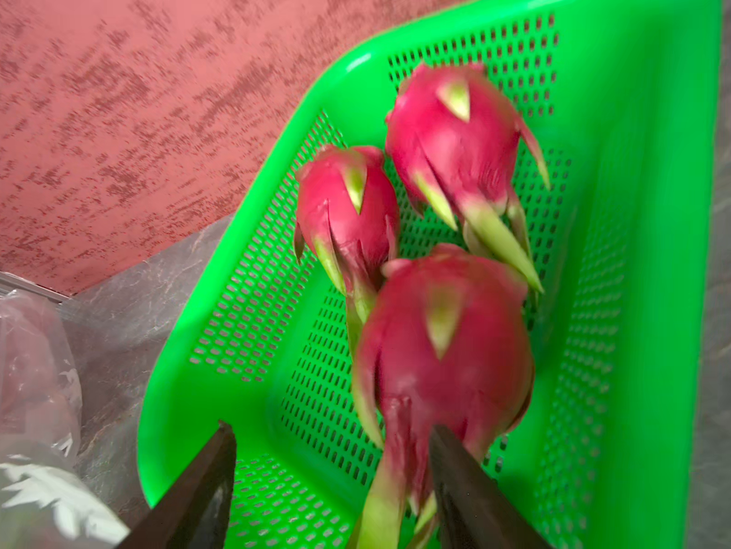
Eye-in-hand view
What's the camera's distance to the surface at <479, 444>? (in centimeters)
Close to 13.5 centimeters.
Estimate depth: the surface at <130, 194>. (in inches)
16.4 inches from the camera.
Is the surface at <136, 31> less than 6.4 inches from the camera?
Nope.
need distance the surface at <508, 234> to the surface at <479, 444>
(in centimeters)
I get 12.1 centimeters.
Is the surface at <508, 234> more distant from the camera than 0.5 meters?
Nope.
